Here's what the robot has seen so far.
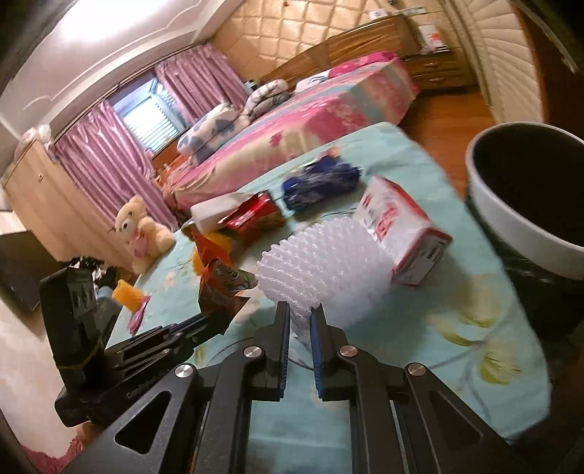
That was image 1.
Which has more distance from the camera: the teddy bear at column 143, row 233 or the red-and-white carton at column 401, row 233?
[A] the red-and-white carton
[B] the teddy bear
B
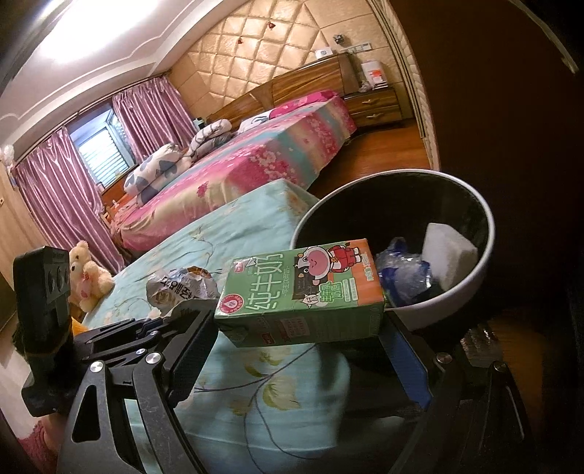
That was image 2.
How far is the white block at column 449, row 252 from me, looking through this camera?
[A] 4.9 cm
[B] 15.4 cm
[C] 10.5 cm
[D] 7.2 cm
B
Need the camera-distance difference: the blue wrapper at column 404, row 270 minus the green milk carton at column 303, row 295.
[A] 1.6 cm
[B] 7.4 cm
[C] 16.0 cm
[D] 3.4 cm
B
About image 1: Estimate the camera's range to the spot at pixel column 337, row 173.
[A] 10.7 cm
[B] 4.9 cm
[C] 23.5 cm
C
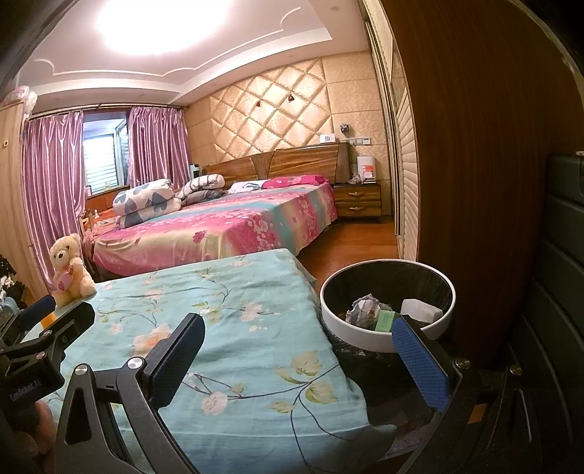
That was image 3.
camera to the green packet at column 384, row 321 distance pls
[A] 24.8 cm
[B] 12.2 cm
A
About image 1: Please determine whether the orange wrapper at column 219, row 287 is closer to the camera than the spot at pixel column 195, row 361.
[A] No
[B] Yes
B
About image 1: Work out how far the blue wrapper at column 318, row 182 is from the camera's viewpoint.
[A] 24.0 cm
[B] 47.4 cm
A
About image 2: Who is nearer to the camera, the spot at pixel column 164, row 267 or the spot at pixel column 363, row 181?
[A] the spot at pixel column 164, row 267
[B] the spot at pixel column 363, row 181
B
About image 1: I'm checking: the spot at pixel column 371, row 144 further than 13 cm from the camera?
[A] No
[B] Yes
B
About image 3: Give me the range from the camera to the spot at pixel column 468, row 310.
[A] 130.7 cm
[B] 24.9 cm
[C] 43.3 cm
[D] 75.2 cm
C
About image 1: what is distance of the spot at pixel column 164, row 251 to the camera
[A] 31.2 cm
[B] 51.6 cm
B
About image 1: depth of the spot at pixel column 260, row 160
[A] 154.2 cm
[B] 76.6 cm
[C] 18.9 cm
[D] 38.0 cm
B
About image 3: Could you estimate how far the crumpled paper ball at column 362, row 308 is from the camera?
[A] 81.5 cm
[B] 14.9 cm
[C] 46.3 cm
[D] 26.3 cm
D
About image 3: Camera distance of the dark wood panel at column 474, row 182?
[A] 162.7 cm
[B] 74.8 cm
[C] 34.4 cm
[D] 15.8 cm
C
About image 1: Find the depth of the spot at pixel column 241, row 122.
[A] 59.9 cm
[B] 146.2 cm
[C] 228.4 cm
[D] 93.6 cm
B
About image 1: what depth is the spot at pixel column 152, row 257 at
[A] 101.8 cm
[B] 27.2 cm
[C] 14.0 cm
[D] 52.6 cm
D
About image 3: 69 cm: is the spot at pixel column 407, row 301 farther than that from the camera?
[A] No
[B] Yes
A
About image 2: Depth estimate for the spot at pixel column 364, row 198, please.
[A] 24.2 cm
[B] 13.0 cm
A
